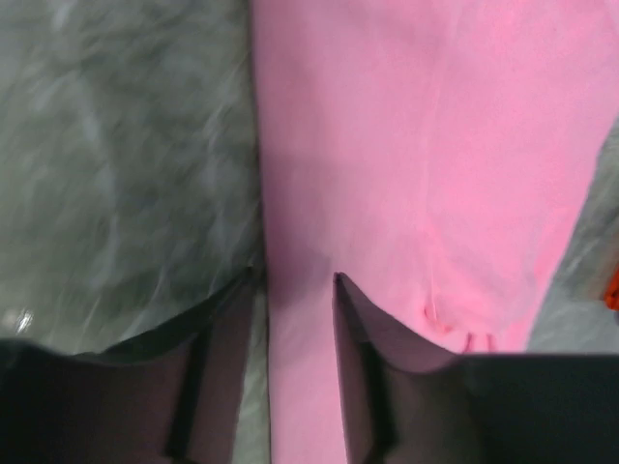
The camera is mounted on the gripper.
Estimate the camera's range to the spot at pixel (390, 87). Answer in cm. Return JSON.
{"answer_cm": 14.5}
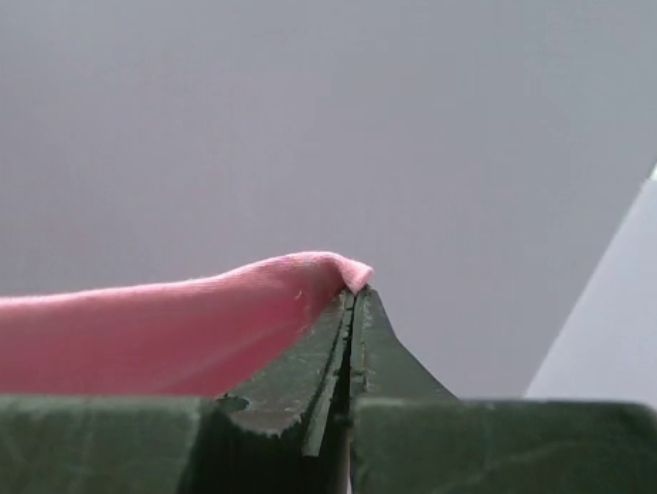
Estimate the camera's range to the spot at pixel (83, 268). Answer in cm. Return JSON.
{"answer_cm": 90.6}
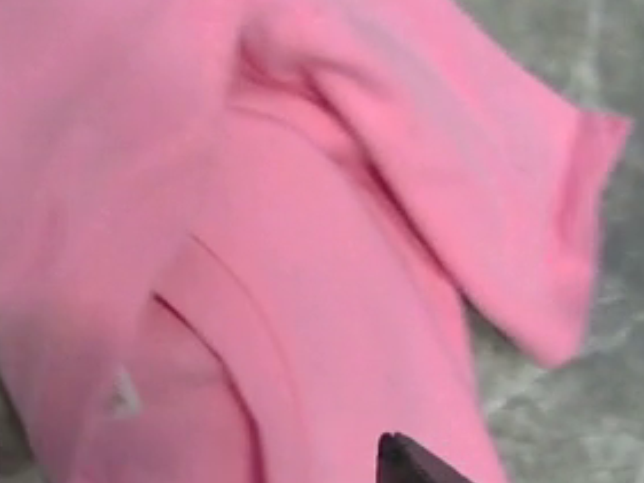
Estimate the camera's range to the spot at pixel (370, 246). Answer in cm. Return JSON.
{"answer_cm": 28.4}
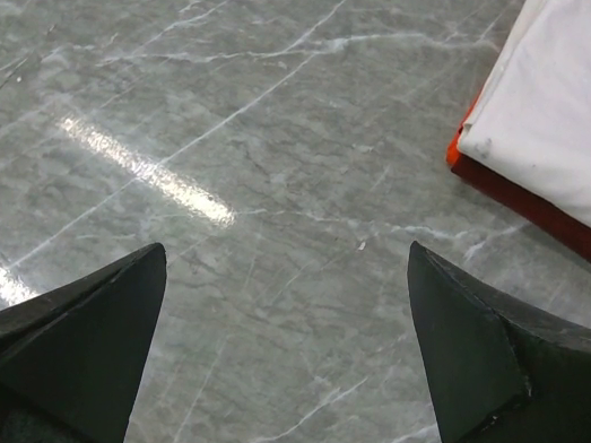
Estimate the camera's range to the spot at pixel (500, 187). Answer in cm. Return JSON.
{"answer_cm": 34.3}
